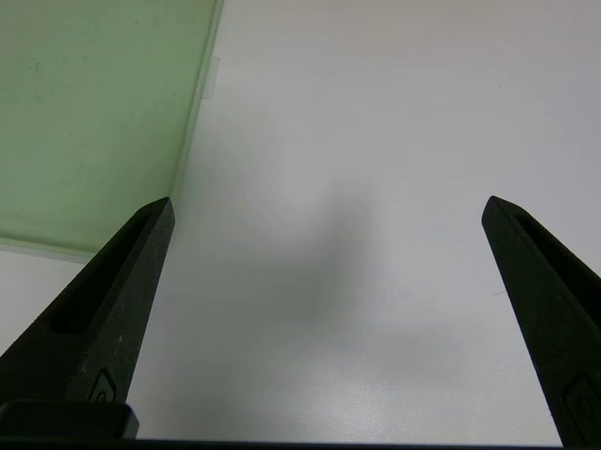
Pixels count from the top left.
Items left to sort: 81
Say the depth of the large green tray at (39, 112). Report lengths in centimeters.
=> about 24.5cm
Quick one: depth of the spot at pixel (310, 286) in centimeters?
=> about 22.9cm
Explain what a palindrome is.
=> A palindrome is a word or phrase that reads the same forwards and backwards, such as "level".
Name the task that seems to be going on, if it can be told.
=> Unclear; the gripper is open and holding nothing
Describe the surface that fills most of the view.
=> It is a smooth, plain white or light grey surface with a soft shadow on it.
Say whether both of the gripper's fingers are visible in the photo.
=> Yes, one finger is visible on the left and one on the right.
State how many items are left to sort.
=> 81 items
I want to know how far the spot at pixel (461, 245) is from the camera. Report lengths in centimeters.
=> about 24.0cm
